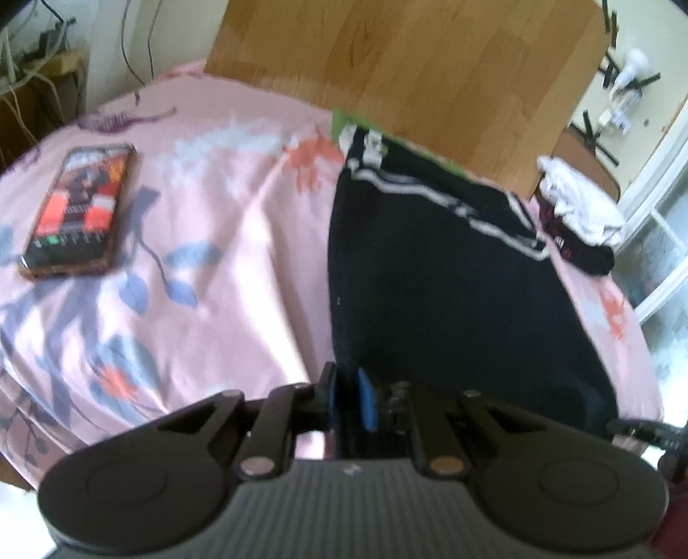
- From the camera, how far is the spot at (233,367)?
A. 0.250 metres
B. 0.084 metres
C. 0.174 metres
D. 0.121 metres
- C. 0.174 metres
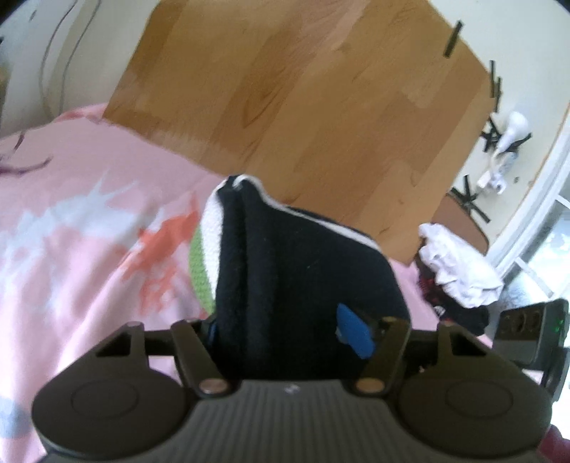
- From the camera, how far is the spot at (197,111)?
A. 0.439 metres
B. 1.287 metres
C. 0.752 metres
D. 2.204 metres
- A. 0.439 metres
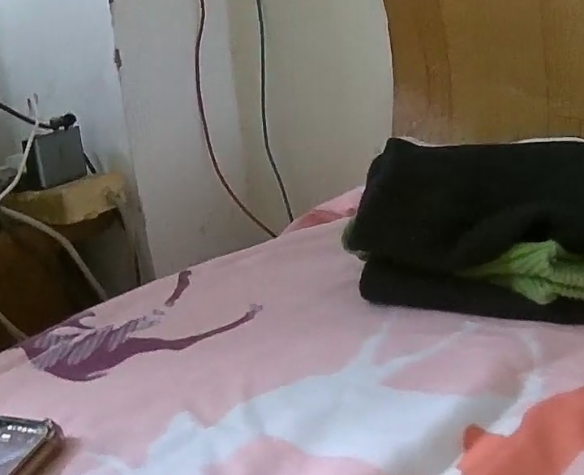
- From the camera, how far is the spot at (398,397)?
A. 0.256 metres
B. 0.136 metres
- A. 0.256 metres
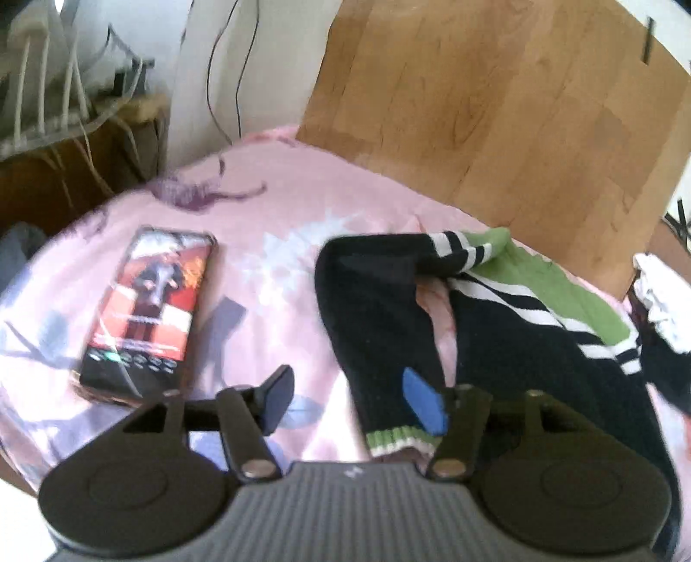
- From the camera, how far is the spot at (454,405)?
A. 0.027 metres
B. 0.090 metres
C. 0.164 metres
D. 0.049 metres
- B. 0.090 metres
